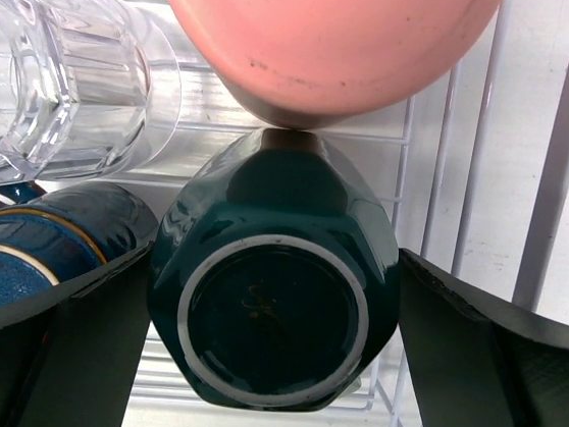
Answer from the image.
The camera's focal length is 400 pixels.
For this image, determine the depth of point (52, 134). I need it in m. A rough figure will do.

0.11 m.

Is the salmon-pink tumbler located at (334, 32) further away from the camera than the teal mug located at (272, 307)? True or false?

False.

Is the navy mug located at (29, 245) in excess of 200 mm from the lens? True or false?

False.

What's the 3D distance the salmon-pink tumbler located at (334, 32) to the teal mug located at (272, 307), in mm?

62 mm.

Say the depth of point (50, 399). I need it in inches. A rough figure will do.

3 in.

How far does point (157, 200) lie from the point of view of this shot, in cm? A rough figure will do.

23 cm.

